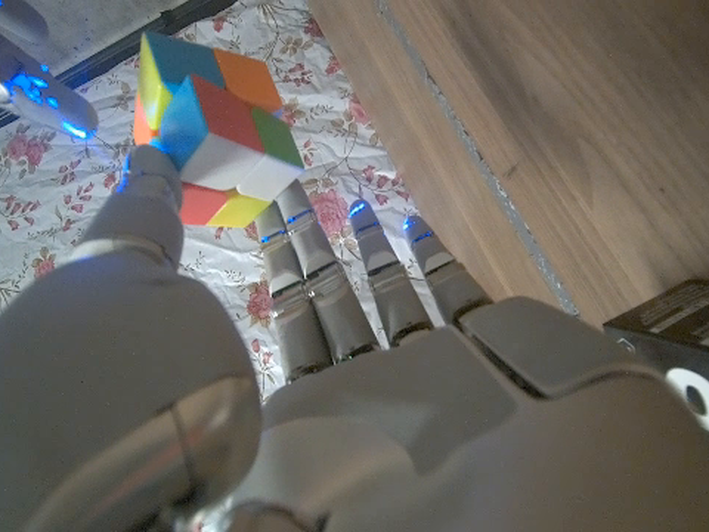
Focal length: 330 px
What's the 3D distance the point at (x=375, y=67) to the point at (x=139, y=25)? 64.4 cm.
Give me the range from the camera to the point at (x=139, y=25). 73.7 cm.
I'm trying to tell which is farther from the camera, the point at (x=262, y=343) or the point at (x=375, y=67). The point at (x=262, y=343).
How far would I have to move to get from the point at (x=333, y=278) to the point at (x=262, y=343) in a straight line? 43.1 cm.
30 cm: is the point at (x=333, y=278) farther than that from the camera? No.
What depth would a depth sensor at the camera report for the point at (x=3, y=124)? 71.6 cm.
From this vantage point, how far off is the point at (x=649, y=235)? 15.9 cm.
